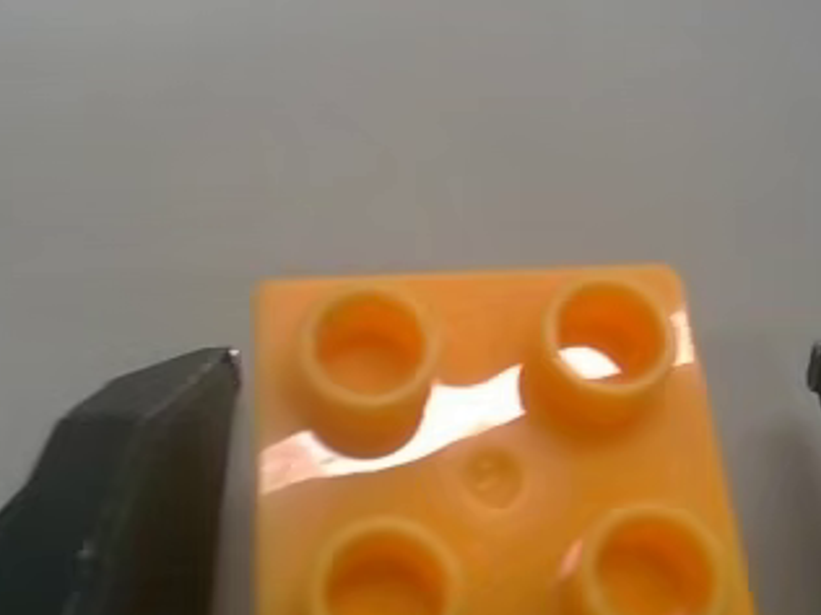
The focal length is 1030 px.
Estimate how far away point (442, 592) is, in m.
0.072
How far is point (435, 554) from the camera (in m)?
0.073
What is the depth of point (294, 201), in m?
0.121
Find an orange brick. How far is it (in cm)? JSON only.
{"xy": [500, 554], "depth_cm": 7.6}
